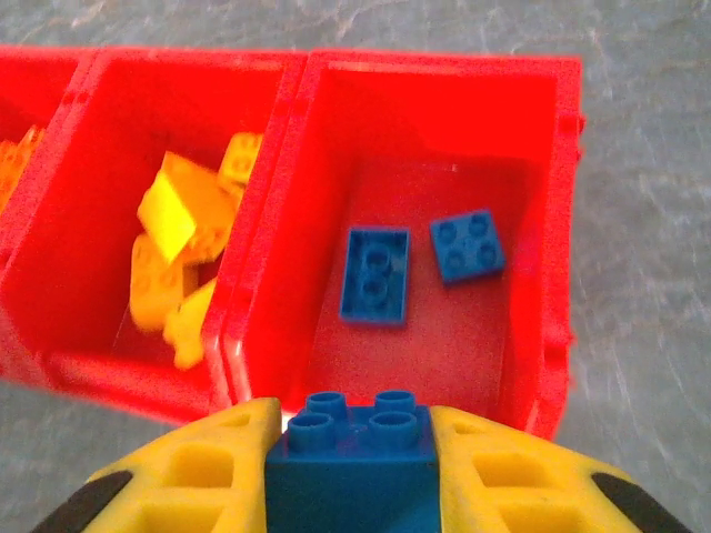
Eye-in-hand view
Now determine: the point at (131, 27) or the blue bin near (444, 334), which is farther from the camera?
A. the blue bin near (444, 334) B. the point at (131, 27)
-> B
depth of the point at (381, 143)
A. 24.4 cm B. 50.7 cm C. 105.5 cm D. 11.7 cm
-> A
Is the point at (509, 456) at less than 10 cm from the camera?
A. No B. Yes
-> B
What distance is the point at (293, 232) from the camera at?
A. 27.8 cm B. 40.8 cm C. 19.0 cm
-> C
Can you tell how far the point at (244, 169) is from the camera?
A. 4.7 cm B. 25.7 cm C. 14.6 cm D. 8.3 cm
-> B
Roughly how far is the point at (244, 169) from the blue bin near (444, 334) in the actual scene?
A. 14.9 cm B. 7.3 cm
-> A
